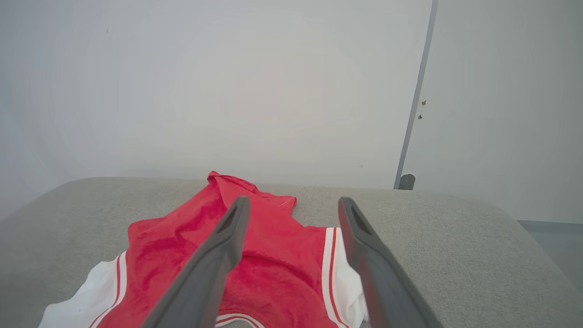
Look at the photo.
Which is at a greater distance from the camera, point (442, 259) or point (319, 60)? Point (319, 60) is the farther one.
